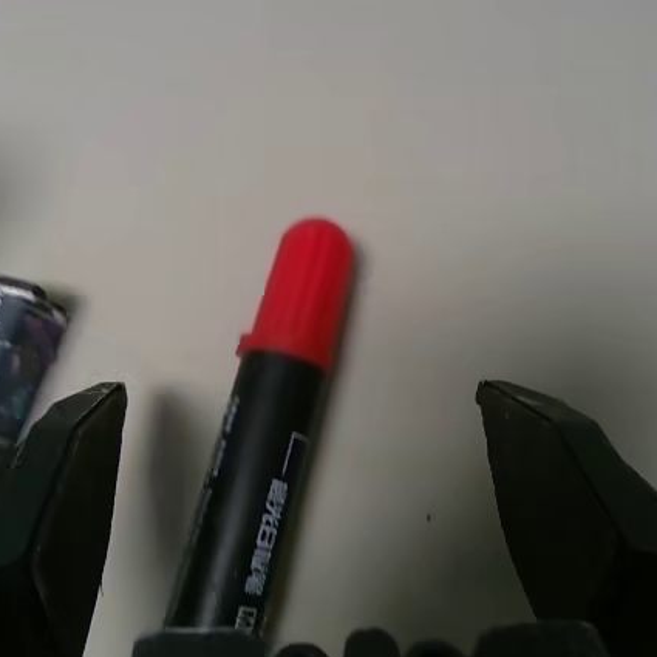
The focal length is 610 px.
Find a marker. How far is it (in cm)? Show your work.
Pixel: (252, 481)
Opposite edges: (225, 417), (310, 440)
Apparent size = √((310 - 225)² + (440 - 417)²) = 88 px
Actual size ≈ 1.7 cm
Distance from the camera = focal length · actual size / apparent size = 610 · 1.7 / 88 = 11.8 cm
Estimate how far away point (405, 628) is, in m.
0.116
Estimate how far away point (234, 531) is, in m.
0.112
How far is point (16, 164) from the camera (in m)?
0.160
